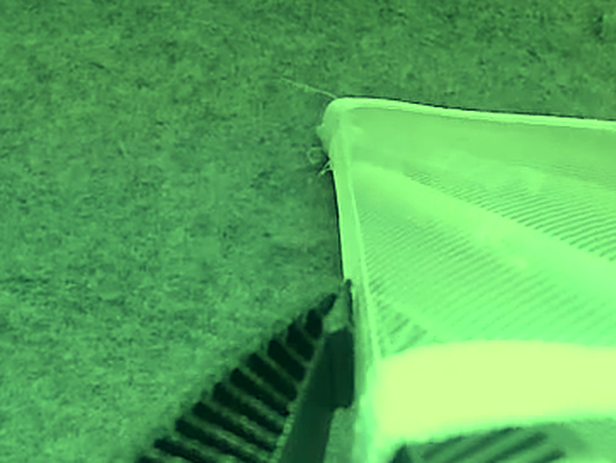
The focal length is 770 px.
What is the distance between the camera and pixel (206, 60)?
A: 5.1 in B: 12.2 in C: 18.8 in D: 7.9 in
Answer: B
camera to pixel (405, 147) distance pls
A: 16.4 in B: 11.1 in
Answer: B
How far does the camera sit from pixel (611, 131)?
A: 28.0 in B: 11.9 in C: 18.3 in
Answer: B
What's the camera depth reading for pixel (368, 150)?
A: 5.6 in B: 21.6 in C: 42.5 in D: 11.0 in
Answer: D
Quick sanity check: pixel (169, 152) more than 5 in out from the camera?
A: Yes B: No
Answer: A
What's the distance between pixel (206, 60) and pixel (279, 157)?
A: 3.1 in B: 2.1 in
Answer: B
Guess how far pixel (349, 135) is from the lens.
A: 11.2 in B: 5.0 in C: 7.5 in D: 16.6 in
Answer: A
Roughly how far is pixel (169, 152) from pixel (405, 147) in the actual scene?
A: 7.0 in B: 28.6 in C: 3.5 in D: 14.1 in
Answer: C
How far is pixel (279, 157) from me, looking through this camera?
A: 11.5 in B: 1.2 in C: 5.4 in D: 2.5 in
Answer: A
